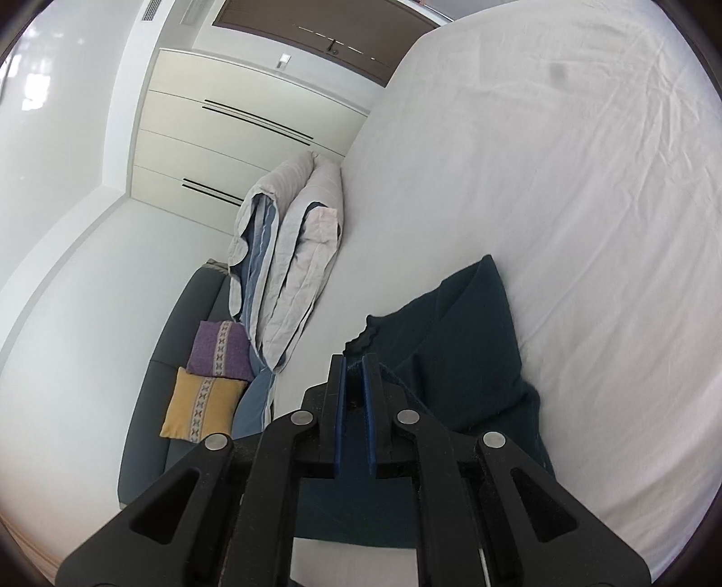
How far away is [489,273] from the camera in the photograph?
0.870ft

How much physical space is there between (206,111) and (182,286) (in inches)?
54.97

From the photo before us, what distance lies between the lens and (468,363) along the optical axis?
0.827ft

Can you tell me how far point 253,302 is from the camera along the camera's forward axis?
966 millimetres

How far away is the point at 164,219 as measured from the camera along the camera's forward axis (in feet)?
7.097

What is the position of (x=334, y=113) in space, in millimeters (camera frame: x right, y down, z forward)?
(-157, -1302, 1764)

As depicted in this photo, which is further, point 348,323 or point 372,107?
point 372,107

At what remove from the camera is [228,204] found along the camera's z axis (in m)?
2.266

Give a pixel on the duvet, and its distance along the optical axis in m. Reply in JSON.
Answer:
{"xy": [289, 253], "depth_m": 0.844}

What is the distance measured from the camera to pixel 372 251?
1.941ft

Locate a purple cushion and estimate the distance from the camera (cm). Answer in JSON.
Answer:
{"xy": [221, 348], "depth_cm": 136.8}

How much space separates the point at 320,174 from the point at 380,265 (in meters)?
0.748

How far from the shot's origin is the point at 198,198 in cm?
218.8

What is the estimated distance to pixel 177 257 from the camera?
202.9cm

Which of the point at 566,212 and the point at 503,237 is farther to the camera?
the point at 503,237

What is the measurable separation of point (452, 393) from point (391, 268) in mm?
278

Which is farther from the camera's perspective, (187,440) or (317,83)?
(317,83)

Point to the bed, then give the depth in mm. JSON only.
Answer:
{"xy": [564, 203], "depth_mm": 199}

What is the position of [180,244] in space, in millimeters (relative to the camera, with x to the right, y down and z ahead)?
(-1552, -416, 2116)

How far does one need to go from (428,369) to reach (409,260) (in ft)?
0.640

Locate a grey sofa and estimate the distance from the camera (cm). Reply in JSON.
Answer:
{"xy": [149, 398], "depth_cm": 115.1}

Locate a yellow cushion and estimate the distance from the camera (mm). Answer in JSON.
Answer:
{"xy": [203, 407], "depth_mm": 1130}
